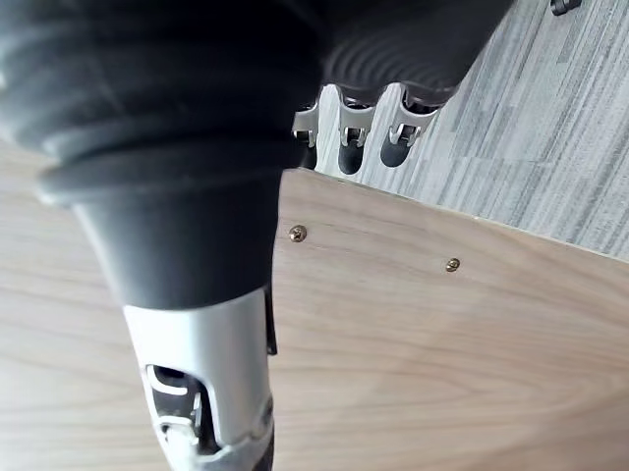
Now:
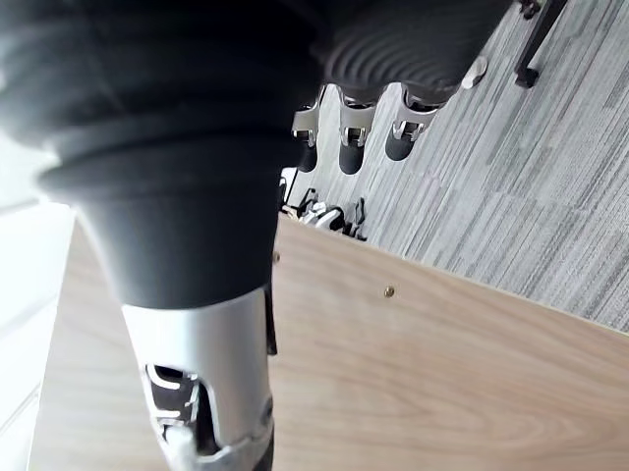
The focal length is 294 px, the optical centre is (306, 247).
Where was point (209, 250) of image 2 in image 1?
on the gripper
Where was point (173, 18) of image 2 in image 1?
on the gripper
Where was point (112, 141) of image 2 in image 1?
on the gripper
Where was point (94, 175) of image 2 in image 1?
on the gripper
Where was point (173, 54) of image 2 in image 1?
on the gripper
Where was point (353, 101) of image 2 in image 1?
on the gripper
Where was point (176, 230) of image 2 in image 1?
on the gripper
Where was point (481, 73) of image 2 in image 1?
hidden
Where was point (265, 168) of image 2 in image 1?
on the gripper
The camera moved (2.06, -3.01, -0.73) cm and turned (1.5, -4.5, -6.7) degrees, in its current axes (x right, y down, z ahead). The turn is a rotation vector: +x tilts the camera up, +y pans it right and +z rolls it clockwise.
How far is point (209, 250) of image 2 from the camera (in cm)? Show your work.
Same point in image 1: it moves with the camera, so can't triangulate
Estimated depth ≈ 5.6 cm
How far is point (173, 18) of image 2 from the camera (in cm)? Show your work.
Same point in image 1: it moves with the camera, so can't triangulate
Estimated depth ≈ 4.4 cm
